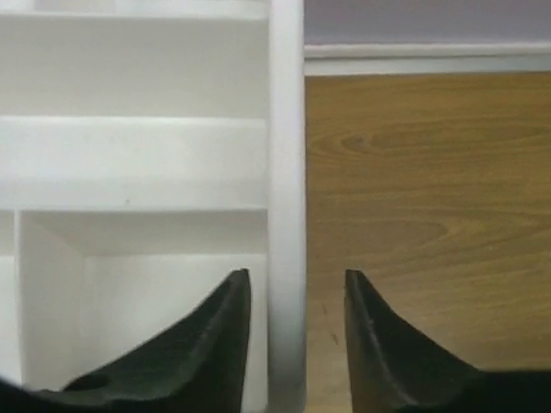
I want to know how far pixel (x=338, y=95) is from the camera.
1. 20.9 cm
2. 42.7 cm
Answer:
2
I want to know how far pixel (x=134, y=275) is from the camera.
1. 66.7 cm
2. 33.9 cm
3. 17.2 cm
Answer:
3
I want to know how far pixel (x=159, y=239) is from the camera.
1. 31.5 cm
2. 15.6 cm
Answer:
2
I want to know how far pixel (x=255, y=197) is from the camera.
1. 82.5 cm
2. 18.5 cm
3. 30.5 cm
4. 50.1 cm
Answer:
2
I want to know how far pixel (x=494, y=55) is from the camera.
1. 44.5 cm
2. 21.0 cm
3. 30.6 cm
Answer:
1
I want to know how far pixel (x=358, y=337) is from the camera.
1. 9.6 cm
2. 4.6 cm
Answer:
1
